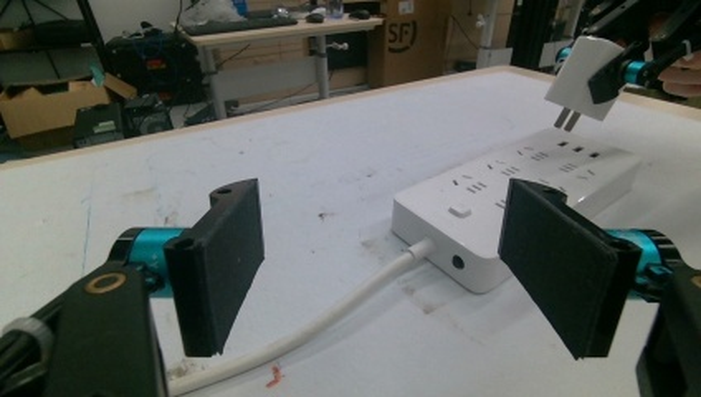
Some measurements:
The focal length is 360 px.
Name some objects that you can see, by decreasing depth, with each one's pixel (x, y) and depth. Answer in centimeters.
1. cardboard box: [410, 45], 254.6 cm
2. wooden desk: [303, 71], 196.4 cm
3. cardboard box: [37, 119], 187.5 cm
4. black keyboard: [252, 23], 142.1 cm
5. wooden desk: [329, 172], 35.4 cm
6. white power strip: [462, 209], 24.1 cm

